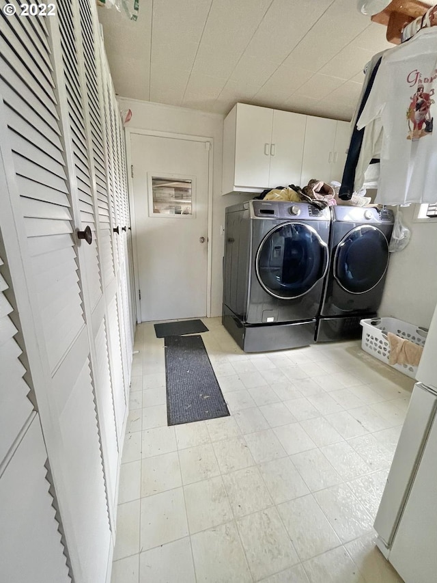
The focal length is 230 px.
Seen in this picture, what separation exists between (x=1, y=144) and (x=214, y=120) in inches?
106

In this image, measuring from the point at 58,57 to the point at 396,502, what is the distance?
154 centimetres

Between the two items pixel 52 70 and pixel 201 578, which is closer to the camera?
pixel 52 70

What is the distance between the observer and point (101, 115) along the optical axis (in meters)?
0.99

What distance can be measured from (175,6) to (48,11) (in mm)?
1229

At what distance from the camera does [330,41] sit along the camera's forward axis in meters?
1.41

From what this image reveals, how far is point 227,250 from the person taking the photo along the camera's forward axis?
2.50 m

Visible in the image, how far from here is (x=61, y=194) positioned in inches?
19.9

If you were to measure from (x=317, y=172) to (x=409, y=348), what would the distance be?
6.01 ft

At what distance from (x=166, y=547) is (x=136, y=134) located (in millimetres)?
2914

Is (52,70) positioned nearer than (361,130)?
Yes

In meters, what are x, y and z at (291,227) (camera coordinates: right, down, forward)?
(0.60, -0.53, 1.90)

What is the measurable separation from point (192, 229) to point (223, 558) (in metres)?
2.46

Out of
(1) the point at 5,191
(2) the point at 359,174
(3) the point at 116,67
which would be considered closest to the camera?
(1) the point at 5,191

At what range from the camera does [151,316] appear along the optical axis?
2.73 m

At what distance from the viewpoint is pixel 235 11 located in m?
1.22

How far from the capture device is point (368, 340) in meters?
2.17

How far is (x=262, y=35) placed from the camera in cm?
137

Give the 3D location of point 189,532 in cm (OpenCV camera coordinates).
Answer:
(-11, 94, 89)

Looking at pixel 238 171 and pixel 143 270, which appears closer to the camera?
pixel 238 171

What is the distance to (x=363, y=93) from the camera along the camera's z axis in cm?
129

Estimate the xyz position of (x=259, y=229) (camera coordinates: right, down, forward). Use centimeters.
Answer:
(33, -49, 184)

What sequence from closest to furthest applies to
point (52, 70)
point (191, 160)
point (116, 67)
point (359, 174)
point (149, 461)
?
1. point (52, 70)
2. point (149, 461)
3. point (359, 174)
4. point (116, 67)
5. point (191, 160)
